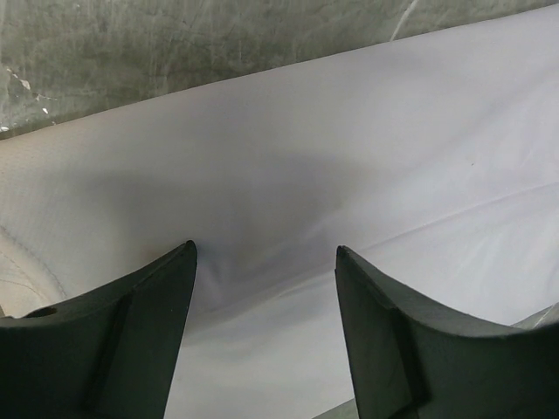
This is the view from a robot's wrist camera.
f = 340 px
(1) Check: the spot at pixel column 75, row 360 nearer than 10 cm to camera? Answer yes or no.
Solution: Yes.
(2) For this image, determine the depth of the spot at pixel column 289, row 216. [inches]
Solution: ~6.4 in.
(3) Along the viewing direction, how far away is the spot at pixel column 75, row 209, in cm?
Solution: ~13.0 cm.
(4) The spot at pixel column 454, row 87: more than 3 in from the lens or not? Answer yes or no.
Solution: Yes.
